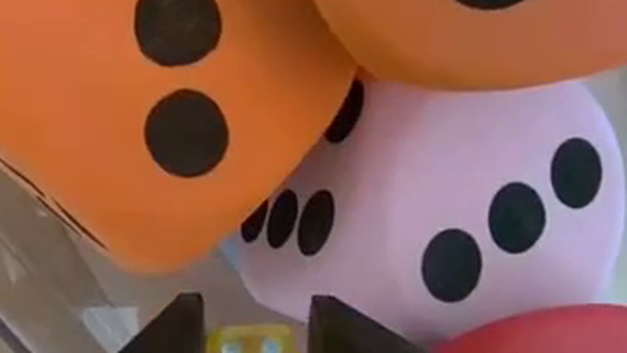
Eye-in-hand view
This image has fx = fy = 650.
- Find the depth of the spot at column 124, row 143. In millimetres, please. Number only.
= 119
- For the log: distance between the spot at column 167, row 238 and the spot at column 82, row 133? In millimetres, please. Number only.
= 27
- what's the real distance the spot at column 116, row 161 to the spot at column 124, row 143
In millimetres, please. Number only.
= 4
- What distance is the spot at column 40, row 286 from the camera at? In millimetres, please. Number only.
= 186
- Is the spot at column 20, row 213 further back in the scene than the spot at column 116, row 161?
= Yes.
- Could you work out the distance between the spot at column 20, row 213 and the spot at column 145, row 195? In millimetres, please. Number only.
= 84
